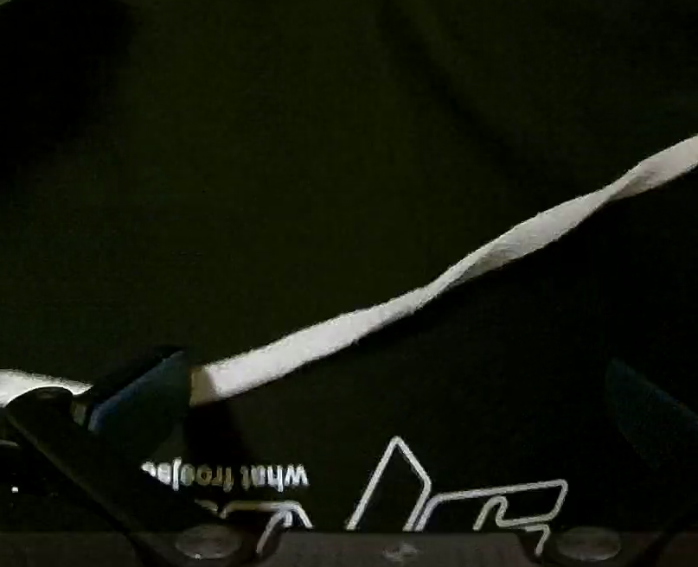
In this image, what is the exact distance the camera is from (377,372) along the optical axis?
16.2 cm

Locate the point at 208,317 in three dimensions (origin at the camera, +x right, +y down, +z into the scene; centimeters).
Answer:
(-3.7, 0.9, 16.8)

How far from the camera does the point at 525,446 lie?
15.2 centimetres

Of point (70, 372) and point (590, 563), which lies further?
point (70, 372)

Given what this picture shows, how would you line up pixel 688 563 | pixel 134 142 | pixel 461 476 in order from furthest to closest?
1. pixel 134 142
2. pixel 461 476
3. pixel 688 563

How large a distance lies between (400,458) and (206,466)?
0.049 m

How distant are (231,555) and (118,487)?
0.072ft

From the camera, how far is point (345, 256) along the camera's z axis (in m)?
0.169

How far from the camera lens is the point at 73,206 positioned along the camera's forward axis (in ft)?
0.592

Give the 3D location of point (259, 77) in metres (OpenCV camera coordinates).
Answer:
(-0.027, -0.060, 0.183)

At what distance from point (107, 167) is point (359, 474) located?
113 mm

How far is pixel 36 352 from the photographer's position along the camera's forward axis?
170mm

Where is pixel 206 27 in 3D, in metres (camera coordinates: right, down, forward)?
(-0.045, -0.078, 0.185)

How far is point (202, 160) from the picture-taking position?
17.8 cm

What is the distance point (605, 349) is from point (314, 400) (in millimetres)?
75

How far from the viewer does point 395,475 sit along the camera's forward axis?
0.505 ft

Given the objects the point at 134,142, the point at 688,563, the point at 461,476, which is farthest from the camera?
the point at 134,142

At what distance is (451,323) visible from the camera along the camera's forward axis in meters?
0.163

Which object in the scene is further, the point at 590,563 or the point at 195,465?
the point at 195,465

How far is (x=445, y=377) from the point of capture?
0.523 feet

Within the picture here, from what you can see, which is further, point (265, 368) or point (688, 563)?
point (265, 368)

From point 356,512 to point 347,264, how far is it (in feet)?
0.207

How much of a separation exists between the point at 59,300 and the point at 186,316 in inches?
1.60
